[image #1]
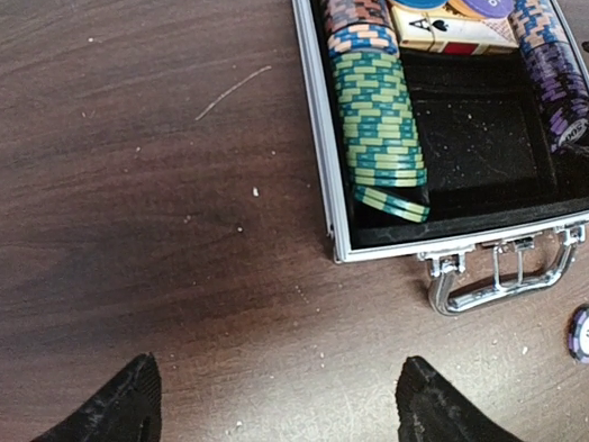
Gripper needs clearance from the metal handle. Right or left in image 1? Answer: Left.
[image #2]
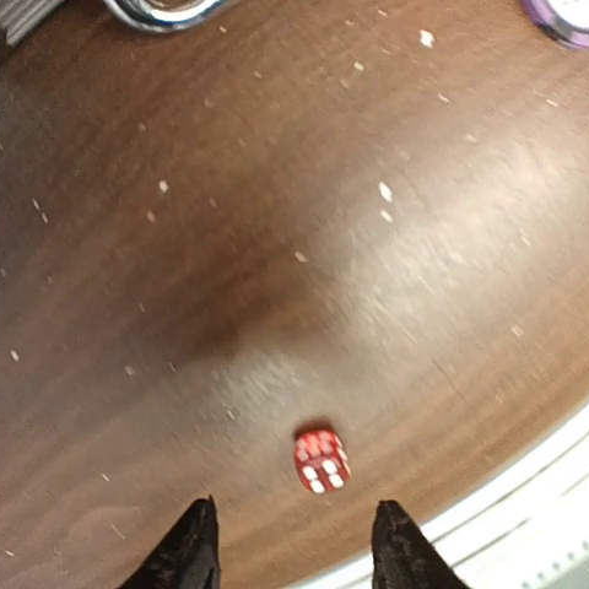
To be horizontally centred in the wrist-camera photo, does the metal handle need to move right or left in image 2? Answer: Right.
